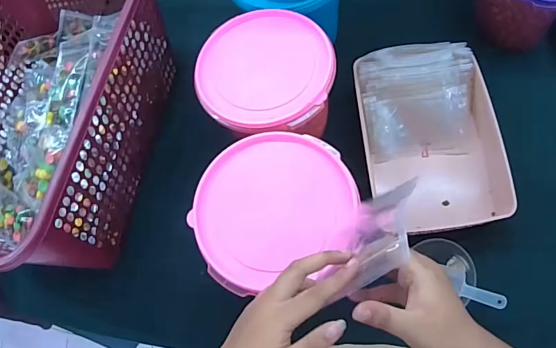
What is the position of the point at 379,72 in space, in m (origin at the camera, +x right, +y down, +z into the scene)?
(0.172, -0.172, 0.699)

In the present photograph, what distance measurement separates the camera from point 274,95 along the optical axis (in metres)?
0.605

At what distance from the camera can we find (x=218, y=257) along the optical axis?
20.76 inches

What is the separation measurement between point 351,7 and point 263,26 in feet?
1.398

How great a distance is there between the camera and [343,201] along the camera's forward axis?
517 mm

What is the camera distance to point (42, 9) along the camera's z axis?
2.582ft

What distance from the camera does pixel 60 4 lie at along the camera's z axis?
77.3cm

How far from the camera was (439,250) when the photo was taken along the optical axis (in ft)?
2.119

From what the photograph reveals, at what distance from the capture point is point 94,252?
0.631 metres

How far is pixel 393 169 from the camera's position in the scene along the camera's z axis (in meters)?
0.713

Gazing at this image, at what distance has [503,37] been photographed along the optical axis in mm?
757

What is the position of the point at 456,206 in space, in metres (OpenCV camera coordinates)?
(0.300, 0.059, 0.676)

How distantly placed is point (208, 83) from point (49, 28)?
0.493 metres

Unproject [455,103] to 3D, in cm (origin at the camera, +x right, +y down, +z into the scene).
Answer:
(30.7, -11.9, 68.6)
